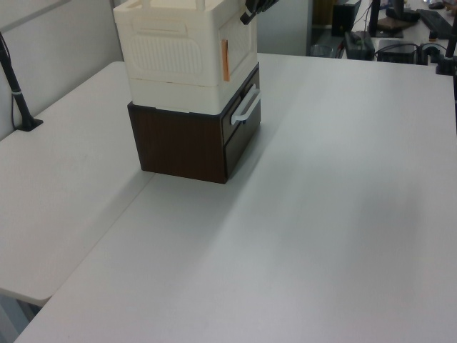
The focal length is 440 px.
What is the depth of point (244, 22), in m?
1.09
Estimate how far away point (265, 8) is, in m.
1.08
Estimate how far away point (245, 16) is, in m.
1.08
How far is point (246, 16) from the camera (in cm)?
107.4
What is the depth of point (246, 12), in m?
1.07
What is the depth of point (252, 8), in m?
1.03
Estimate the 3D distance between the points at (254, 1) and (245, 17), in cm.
7.7
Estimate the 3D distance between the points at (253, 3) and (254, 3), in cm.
0.4
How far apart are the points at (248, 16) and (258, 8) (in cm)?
3.4
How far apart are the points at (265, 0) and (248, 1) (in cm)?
4.1
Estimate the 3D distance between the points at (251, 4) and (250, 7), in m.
0.02
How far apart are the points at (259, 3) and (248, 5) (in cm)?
2.7
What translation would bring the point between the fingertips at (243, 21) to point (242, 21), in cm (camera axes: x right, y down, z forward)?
-0.4, 0.0, -0.6
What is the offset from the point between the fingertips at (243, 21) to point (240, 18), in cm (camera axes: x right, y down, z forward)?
-0.7, -0.5, -0.6
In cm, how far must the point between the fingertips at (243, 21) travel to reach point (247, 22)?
1.5
